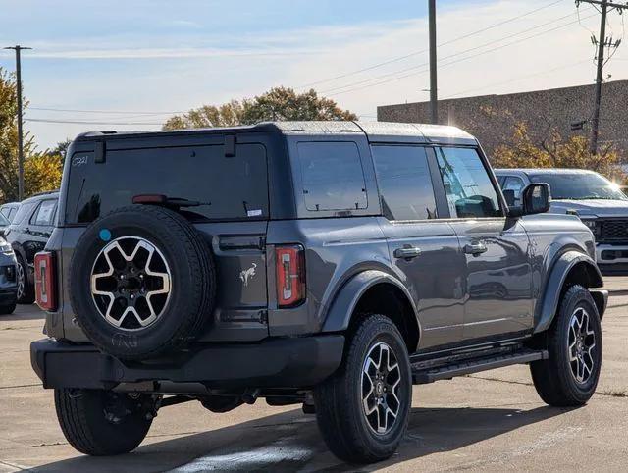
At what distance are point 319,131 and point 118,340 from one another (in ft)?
5.47

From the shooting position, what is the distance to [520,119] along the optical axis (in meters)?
79.8

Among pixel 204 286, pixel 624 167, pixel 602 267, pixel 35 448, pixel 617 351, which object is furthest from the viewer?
pixel 624 167

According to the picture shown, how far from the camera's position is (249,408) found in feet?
33.1

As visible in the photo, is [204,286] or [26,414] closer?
[204,286]

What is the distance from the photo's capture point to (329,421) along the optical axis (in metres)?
7.44

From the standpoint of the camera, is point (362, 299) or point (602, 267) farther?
point (602, 267)

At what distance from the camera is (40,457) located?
8164 mm

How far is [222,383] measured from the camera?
7.32m

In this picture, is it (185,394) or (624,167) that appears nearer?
(185,394)

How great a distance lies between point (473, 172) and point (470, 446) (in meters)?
2.11

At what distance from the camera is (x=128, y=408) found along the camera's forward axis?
8375 millimetres

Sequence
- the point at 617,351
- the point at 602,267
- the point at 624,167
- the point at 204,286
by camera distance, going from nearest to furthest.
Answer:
1. the point at 204,286
2. the point at 617,351
3. the point at 602,267
4. the point at 624,167

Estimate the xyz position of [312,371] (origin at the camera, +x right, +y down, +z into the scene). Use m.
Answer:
(-0.01, 0.71, 7.23)

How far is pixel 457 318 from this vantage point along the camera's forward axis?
28.4 feet

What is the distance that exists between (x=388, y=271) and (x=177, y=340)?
142 centimetres

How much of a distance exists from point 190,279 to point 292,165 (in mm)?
886

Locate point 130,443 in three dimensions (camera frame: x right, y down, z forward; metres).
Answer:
(-1.12, 1.27, 8.39)

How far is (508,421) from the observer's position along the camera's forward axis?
9141 millimetres

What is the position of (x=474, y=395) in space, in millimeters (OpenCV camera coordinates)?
(1210, 1203, 10328)

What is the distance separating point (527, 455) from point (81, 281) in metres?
2.69

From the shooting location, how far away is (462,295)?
28.6 feet

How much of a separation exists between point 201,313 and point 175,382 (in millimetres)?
473
